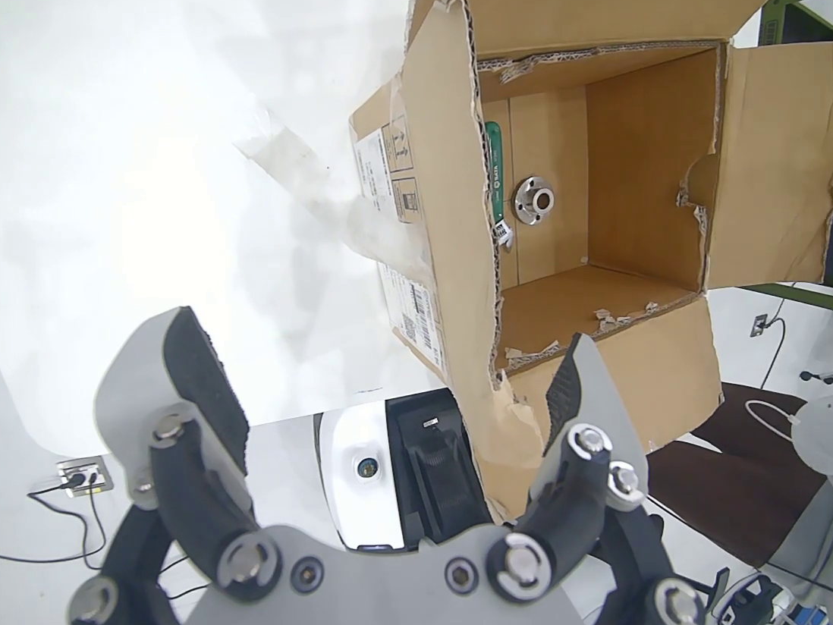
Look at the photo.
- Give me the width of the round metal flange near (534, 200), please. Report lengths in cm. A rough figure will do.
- About 5 centimeters
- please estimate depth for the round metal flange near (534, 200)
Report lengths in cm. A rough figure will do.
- About 43 centimeters
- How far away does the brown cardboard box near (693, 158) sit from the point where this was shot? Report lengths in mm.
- About 341 millimeters
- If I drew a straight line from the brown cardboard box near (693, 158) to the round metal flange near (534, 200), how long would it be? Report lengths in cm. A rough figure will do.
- About 16 centimeters
